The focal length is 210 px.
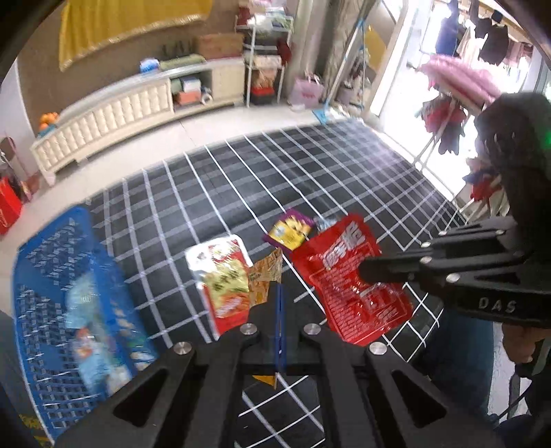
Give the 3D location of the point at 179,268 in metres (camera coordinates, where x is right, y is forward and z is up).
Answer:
(-0.143, 0.280, -0.054)

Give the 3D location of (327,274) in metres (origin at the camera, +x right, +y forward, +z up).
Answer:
(0.035, 0.144, -0.030)

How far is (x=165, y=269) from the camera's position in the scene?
0.275m

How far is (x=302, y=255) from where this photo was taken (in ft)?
0.502

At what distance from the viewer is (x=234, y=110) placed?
1.460 metres

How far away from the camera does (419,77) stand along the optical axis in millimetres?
1107

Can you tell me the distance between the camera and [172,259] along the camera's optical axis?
11.23 inches

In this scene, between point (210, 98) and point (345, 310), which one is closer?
point (345, 310)

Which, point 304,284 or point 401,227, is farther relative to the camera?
point 401,227

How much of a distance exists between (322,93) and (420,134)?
954 mm

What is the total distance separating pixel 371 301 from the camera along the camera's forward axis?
13.3 centimetres

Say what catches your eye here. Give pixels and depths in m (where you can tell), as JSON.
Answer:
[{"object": "orange snack packet", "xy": [263, 279]}, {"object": "red pouch", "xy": [348, 276], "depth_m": 0.140}]

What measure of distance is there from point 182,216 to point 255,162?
193mm

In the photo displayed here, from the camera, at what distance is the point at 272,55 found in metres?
1.208

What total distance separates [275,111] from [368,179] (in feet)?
4.576

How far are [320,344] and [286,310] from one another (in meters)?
0.028

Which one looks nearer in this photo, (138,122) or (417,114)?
(417,114)

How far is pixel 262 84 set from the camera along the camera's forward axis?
1.410 meters
